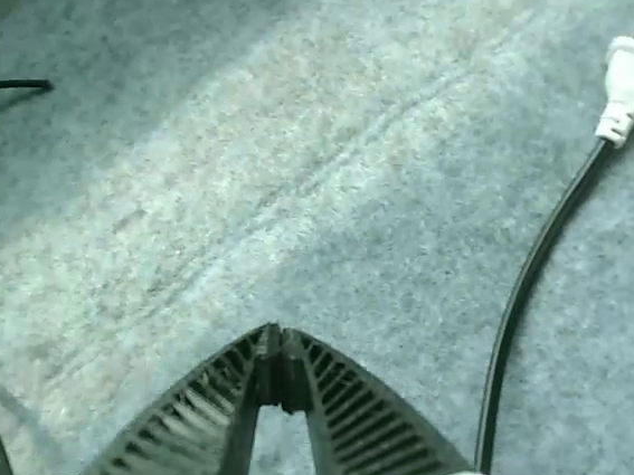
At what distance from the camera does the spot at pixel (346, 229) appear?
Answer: 19.8 cm
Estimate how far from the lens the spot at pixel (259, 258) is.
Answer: 20.0 cm
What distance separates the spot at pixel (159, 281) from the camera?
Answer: 20.5 cm
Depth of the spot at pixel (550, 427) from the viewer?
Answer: 16.1 cm
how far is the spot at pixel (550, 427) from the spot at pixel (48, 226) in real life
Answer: 21.4 cm
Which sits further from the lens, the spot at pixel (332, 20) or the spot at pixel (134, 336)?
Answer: The spot at pixel (332, 20)
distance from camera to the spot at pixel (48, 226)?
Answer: 22.4 cm
